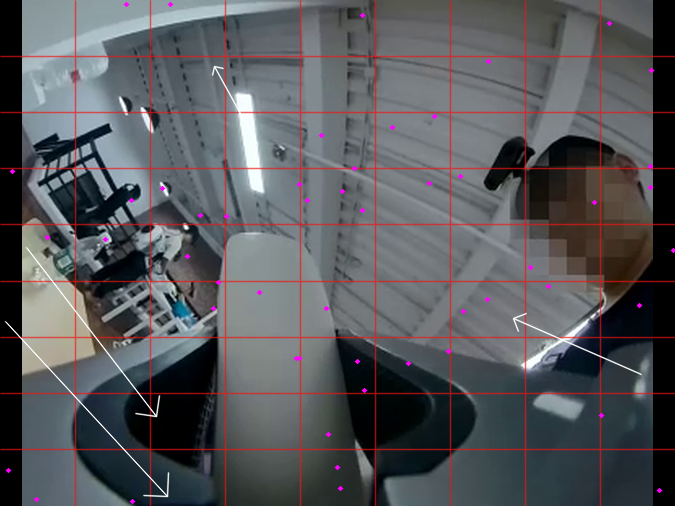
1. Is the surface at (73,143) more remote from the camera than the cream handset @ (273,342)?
yes
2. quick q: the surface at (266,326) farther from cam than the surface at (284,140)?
no
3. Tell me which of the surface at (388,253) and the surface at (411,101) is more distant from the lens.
the surface at (388,253)
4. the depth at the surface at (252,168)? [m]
2.58 m
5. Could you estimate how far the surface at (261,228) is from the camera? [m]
4.50 m
